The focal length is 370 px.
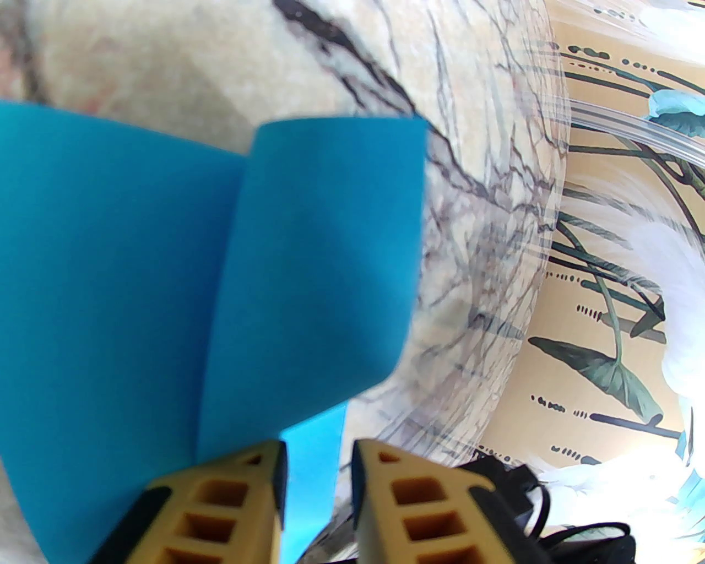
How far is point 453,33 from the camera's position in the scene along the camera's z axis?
0.100 metres

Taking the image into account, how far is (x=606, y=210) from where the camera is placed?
48.8cm

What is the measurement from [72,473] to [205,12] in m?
0.081

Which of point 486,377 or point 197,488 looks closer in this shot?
point 197,488

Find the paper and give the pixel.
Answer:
(320, 248)

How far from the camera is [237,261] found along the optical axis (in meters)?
0.062

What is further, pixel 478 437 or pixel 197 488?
pixel 478 437

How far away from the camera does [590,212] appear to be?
0.510m

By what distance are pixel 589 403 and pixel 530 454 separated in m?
0.162

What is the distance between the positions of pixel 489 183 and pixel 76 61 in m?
0.172

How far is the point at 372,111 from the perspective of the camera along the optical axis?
0.265 feet

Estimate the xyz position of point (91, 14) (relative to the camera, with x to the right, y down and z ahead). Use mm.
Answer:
(-31, -35, 32)

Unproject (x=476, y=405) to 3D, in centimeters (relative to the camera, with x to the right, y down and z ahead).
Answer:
(16.7, 14.2, 34.5)

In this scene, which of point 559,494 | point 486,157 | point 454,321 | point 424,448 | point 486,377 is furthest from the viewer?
point 559,494

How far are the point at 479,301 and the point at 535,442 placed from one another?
59.2 cm

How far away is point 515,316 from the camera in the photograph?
35.7 centimetres

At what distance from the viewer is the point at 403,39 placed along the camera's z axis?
8.2cm

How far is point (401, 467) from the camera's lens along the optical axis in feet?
0.232
